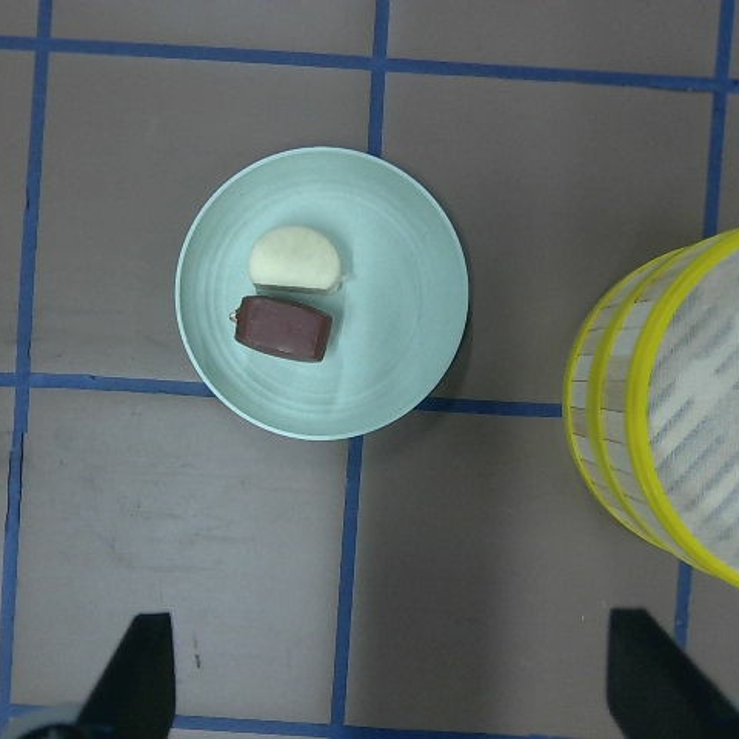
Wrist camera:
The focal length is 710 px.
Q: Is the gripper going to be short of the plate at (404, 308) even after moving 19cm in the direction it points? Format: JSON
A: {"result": true}
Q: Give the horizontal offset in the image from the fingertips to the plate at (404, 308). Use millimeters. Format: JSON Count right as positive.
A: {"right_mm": 40}
